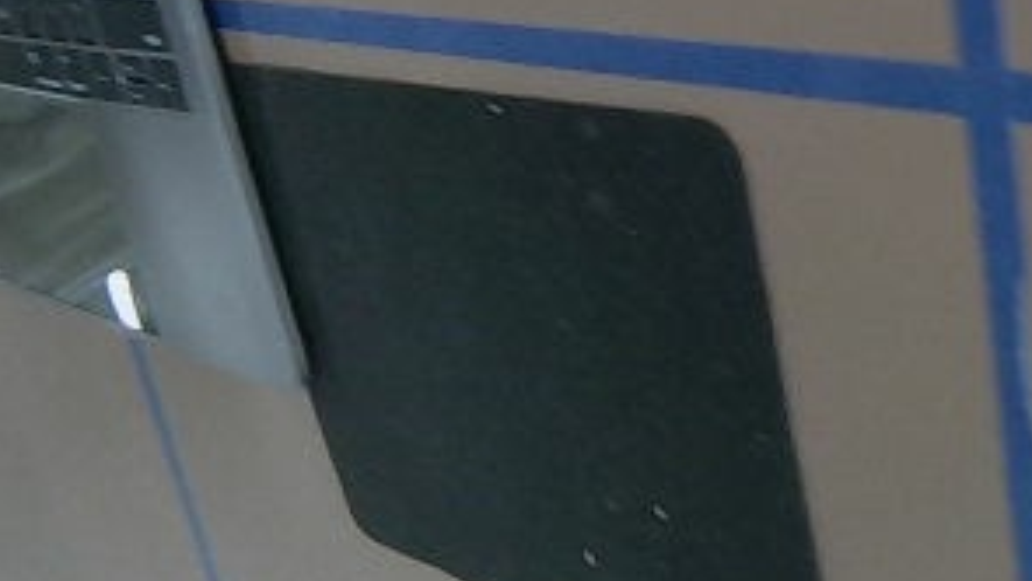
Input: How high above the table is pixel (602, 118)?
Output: 0.0 in
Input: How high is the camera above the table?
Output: 8.5 in
